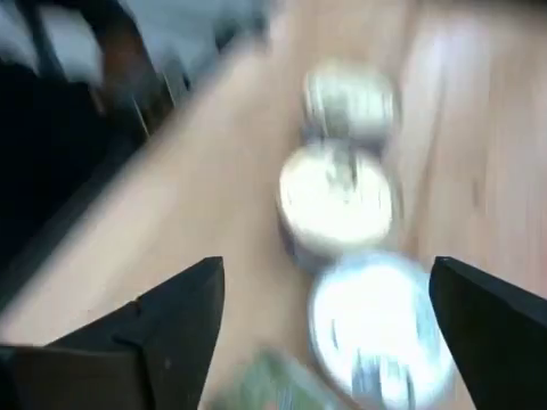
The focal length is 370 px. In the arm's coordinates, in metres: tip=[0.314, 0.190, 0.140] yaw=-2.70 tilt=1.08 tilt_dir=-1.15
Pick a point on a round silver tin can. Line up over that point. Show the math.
Round silver tin can: at (377, 343)
Spot straight below the gripper: (299, 392)
Error right in the picture ≈ 0.039 m
Error up in the picture ≈ 0.016 m
Picture right, in the arm's axes = (cos(yaw), sin(yaw)) = (cos(-2.70), sin(-2.70)) = (-0.904, -0.427)
Picture up, in the arm's axes = (-sin(yaw), cos(yaw)) = (0.427, -0.904)
Move = error right * picture right + error up * picture up = 0.039 * (-0.904, -0.427) + 0.016 * (0.427, -0.904) = (-0.028, -0.031) m
New position = tip + move = (0.314, 0.190) + (-0.028, -0.031) = (0.286, 0.159) m
Length of the move = sqrt((-0.028)^2 + (-0.031)^2) = 0.042 m
Lined up before moving (within 0.02 m)? 0.042 >= 0.02, so no
